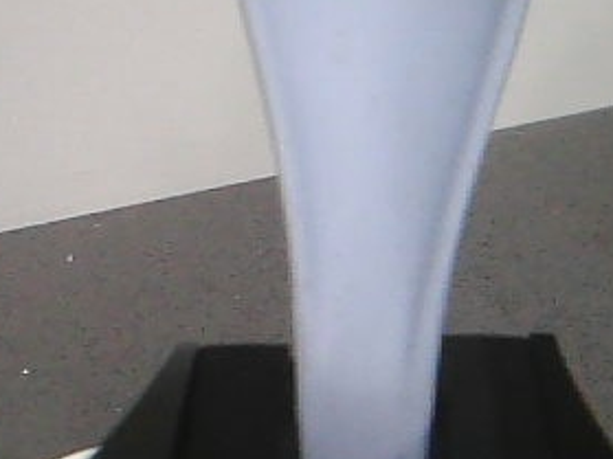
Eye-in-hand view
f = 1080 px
Of point (583, 306) and point (62, 196), which is a longer way from the camera?
=> point (62, 196)
Report the depth value at point (3, 56). (in inches) Digits only.
=> 25.7
How far is point (583, 306) to point (280, 363) in inches? Digits only.
=> 18.4
Between point (62, 196) and point (554, 7), how far is it in inches? Digits only.
=> 13.4
Quick one: depth of point (159, 352) in inches? Digits only.
=> 22.4
Please compute the straight-line distance between point (110, 121) and point (159, 352). (in inches) Digits only.
=> 7.1
How far is point (280, 363) from where the picture was taken in inches? Digits only.
=> 4.1
Find the depth of point (554, 7). (in inches) Digits only.
=> 27.3
